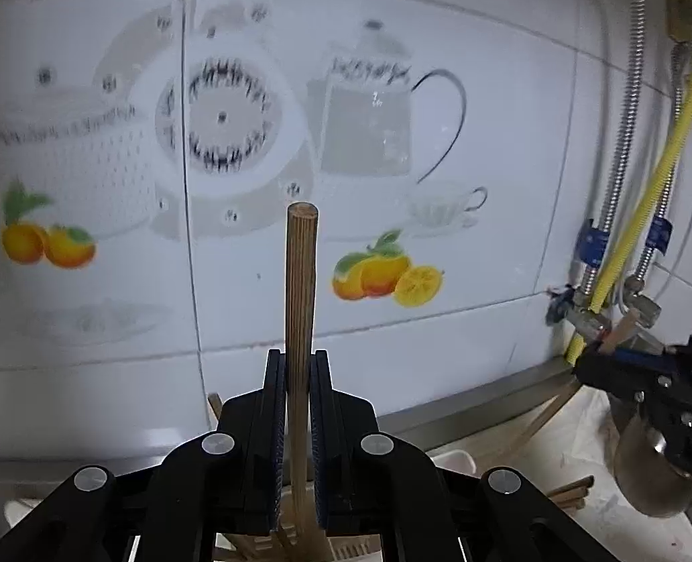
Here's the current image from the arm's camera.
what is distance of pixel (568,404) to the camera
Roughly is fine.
approx. 47 cm
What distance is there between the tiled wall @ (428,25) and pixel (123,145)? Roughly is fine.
approx. 20 cm
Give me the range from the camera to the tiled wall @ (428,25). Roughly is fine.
approx. 22 cm
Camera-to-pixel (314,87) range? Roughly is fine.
approx. 22 cm
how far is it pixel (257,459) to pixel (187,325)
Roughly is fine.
approx. 20 cm
